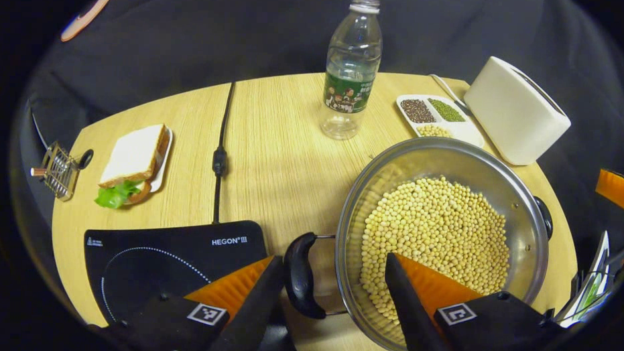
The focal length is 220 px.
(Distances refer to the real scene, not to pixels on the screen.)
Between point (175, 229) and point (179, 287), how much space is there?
64 mm

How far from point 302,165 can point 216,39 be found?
34.2cm

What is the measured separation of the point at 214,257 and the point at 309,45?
0.444 m

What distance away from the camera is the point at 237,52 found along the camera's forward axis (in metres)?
0.354

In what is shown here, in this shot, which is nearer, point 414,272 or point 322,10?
point 414,272

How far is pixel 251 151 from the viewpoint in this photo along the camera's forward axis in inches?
11.41

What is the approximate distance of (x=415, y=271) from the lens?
4.38 inches

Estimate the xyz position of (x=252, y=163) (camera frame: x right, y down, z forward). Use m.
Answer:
(-0.080, -0.017, 0.277)

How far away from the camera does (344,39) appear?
0.186 m

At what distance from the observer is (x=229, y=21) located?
281mm

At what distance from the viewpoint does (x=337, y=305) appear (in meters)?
0.176

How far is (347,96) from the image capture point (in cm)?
24.1

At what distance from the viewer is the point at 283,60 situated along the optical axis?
397 millimetres

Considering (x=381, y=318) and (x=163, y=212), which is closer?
(x=381, y=318)

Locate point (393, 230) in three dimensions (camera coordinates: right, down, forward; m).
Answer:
(0.087, 0.068, 0.215)

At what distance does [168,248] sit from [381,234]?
8.52 inches
